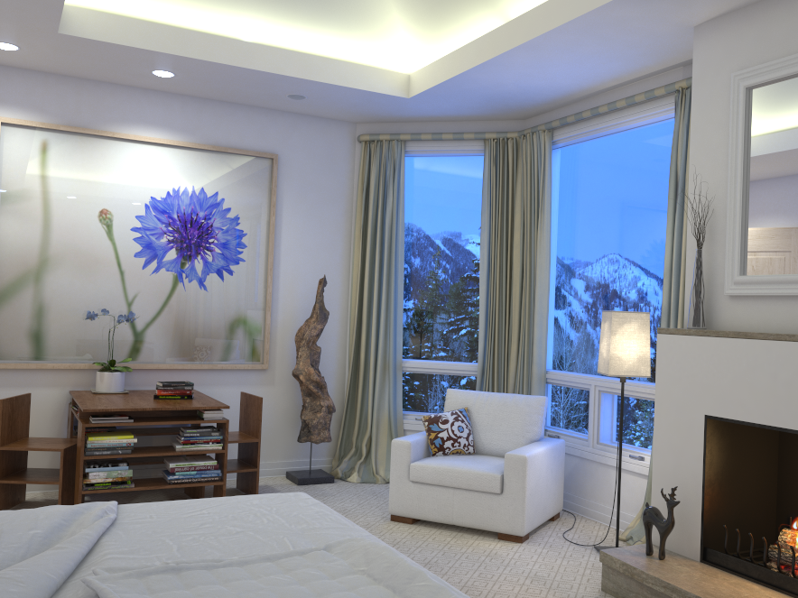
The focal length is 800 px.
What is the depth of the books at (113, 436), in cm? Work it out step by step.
Edges: (86, 436), (134, 435)
Real size ≈ 25.2 cm
Size in pixels = √((134 - 86)² + (436 - 435)²) = 48 px
Distance = focal length · real size / size in pixels = 800 · 25.2 / 48 = 420.0 cm
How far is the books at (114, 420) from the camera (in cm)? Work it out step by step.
Edges: (89, 419), (133, 420)
Real size ≈ 22.9 cm
Size in pixels = √((133 - 89)² + (420 - 419)²) = 44 px
Distance = focal length · real size / size in pixels = 800 · 22.9 / 44 = 416.4 cm
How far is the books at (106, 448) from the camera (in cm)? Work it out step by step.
Edges: (84, 449), (131, 449)
Real size ≈ 24.6 cm
Size in pixels = 131 - 84 = 47 px
Distance = focal length · real size / size in pixels = 800 · 24.6 / 47 = 418.7 cm
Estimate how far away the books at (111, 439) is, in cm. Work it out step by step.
Edges: (86, 440), (136, 438)
Real size ≈ 26.6 cm
Size in pixels = √((136 - 86)² + (440 - 438)²) = 50 px
Distance = focal length · real size / size in pixels = 800 · 26.6 / 50 = 425.6 cm
